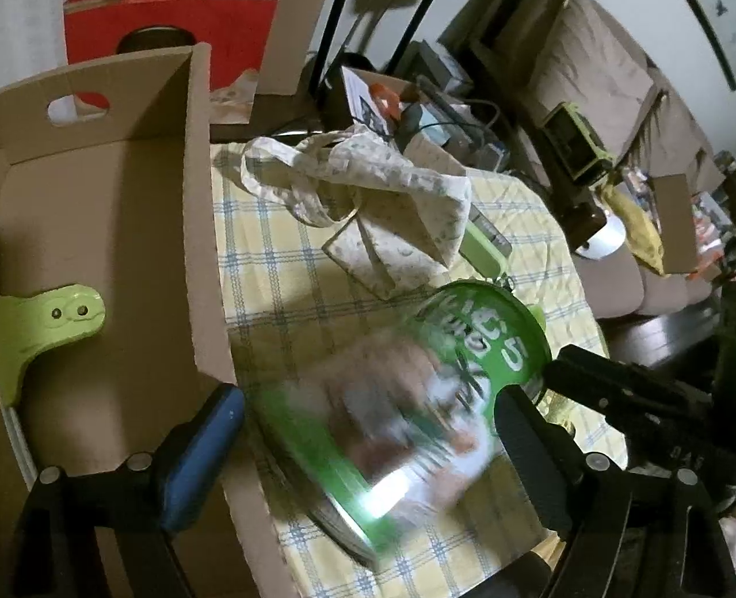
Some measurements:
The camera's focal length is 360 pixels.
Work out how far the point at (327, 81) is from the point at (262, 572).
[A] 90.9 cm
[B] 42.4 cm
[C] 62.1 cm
A
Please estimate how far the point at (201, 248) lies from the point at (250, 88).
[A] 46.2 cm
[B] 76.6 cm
A
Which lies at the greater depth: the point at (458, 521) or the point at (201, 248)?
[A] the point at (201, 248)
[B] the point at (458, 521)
B
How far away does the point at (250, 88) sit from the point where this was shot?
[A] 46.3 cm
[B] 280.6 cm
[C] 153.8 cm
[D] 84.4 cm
A
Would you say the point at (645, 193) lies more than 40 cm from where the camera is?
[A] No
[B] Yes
B
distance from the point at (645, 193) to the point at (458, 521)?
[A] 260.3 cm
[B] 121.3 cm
B
